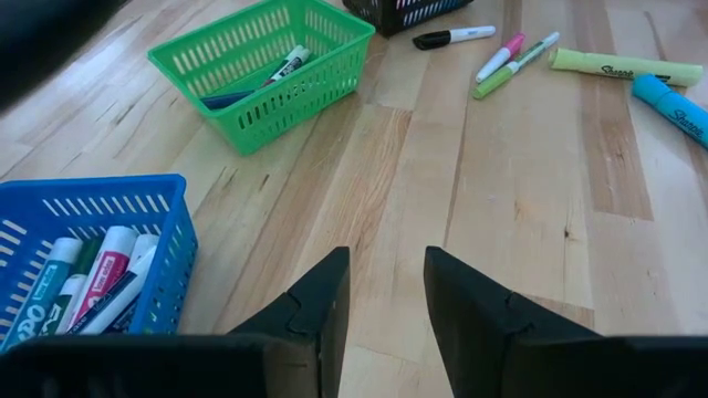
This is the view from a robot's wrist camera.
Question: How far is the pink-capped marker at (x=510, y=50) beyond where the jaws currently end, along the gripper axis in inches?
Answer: 10.7

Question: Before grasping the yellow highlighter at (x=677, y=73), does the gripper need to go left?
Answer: nope

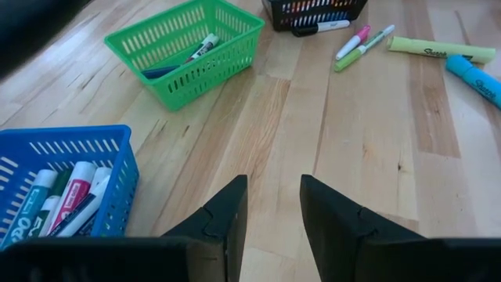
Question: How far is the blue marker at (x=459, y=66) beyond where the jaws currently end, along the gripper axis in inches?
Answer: 8.4

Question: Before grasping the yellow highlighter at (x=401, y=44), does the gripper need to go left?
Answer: nope

